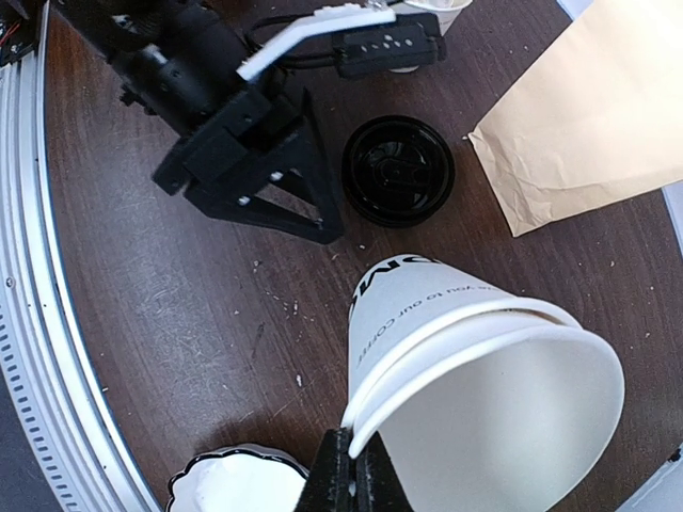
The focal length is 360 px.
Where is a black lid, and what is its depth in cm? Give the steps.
Pixel: (399, 168)
Endpoints: (343, 171), (454, 171)
Size in pixels = 454 − 343 = 111 px
Actual size ≈ 8.8 cm
Depth = focal length × actual size ÷ size in pixels = 360 × 8.8 ÷ 111 = 28.5 cm
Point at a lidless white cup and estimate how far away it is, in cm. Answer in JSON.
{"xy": [492, 399], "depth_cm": 13.5}
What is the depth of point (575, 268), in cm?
33.0
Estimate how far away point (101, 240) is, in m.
0.282
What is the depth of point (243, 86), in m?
0.141
